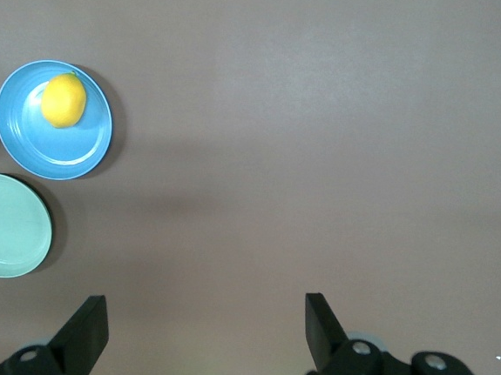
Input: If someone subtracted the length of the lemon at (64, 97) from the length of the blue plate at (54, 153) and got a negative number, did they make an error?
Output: yes
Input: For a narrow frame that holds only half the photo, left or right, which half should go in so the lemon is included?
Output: left
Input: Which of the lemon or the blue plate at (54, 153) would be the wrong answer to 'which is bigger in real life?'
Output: the lemon
